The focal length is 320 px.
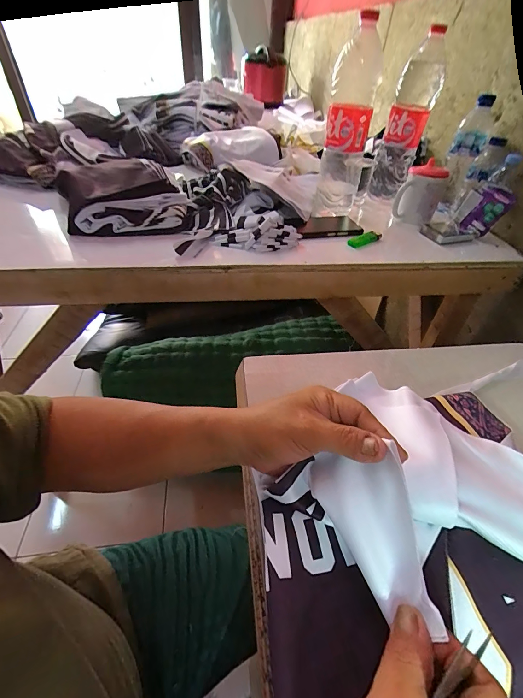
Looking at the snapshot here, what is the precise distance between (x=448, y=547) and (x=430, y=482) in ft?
0.189

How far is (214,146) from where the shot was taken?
34.59 inches

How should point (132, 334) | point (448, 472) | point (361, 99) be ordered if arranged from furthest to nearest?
point (132, 334) > point (361, 99) > point (448, 472)

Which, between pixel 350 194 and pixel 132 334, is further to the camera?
pixel 132 334

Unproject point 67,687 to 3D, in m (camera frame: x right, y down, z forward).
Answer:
(-0.136, 0.237, 0.223)

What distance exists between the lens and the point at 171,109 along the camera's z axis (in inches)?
42.10

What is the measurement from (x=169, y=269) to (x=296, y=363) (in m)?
0.258

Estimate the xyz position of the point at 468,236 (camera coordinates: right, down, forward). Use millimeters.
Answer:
(421, -228, 646)

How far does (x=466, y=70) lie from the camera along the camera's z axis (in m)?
0.773

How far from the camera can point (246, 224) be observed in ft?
1.938

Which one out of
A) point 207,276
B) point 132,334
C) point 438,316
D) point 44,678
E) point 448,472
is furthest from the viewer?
point 132,334

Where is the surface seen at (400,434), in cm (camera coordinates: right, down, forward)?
(13.8, 8.4, 31.5)

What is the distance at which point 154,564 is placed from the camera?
0.419 metres

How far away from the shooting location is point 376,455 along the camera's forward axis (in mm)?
237

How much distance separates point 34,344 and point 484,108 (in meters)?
1.035

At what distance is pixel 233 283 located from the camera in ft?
1.804

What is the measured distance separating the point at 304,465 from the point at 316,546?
6.3 cm

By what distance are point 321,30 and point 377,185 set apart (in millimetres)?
1649

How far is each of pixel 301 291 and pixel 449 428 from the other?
0.337 metres

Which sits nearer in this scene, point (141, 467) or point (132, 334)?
point (141, 467)

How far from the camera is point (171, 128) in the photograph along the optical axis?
1.121 meters

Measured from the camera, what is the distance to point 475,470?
0.287 metres
